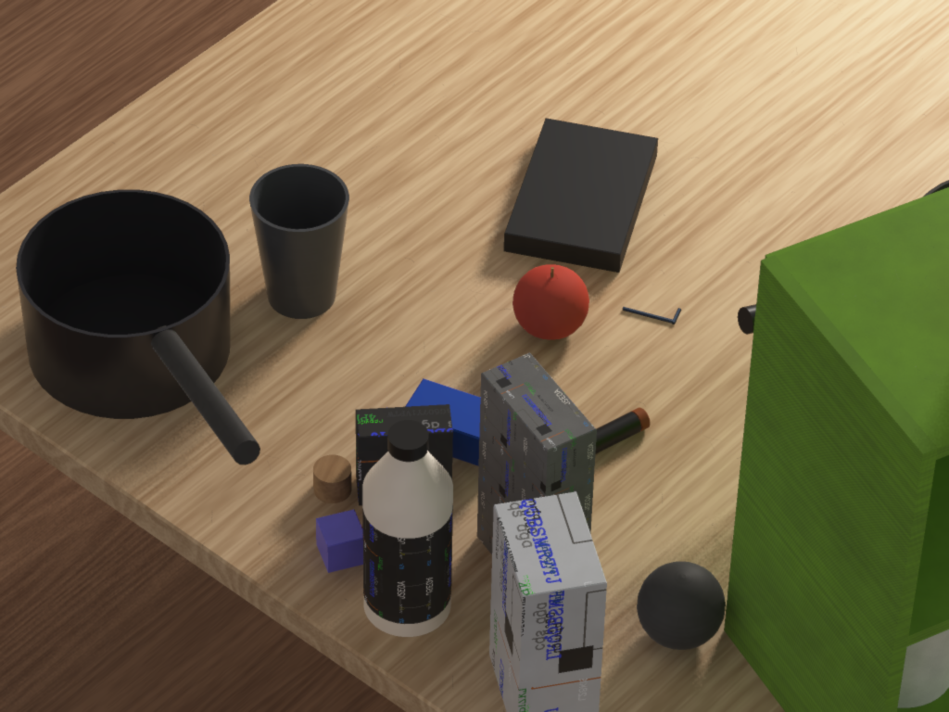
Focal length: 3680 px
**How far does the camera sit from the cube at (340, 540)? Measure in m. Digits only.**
2.81

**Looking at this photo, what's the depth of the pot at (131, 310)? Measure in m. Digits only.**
3.02

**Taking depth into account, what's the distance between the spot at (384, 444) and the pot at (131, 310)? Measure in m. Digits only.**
0.30

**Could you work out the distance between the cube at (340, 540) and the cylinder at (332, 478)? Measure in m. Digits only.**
0.07

